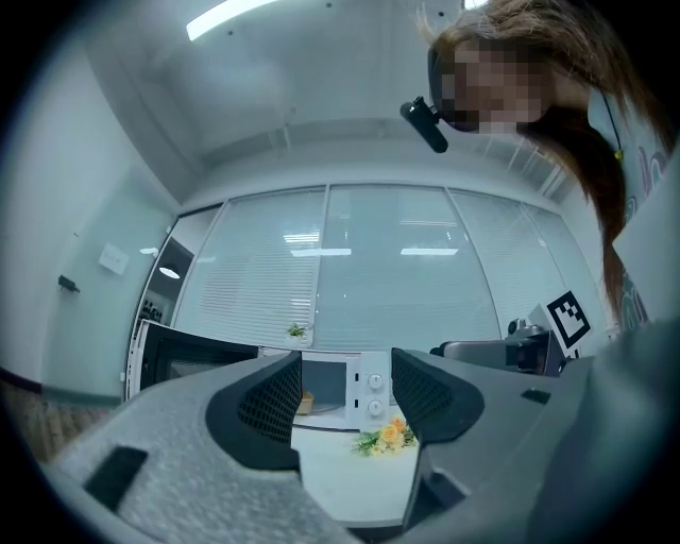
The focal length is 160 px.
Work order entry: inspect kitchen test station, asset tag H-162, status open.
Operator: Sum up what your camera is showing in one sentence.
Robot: A gripper's open jaws point toward a white microwave with its door open and some yellow-orange flowers on a white surface, while a person with long hair leans in at the right.
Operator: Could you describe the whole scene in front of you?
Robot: Your gripper's jaws are open in front of a white surface, where a microwave stands with its door swung open and yellow-orange flowers lie nearby. Behind it are large glass panels with blinds, and a ceiling light shines overhead. A person with long brown hair and a black device on their head is at the upper right, near a black-and-white square marker.
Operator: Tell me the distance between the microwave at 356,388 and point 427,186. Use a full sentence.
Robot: The straight-line distance between the microwave at 356,388 and point 427,186 is 155.9 cm.
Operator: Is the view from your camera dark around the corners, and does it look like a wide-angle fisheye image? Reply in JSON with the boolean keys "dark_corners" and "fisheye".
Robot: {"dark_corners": true, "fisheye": true}
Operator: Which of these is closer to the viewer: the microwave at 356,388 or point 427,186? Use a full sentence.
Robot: Comparing the microwave at 356,388 with point 427,186, the nearer to the camera is the microwave at 356,388.
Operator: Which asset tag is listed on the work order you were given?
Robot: The asset tag listed is H-162.
